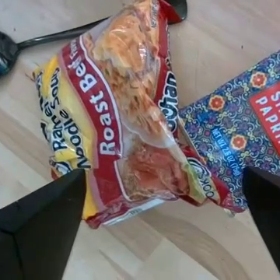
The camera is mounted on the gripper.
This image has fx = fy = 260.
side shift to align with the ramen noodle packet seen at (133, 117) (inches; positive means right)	-0.7
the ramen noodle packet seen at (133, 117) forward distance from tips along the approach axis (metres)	0.025
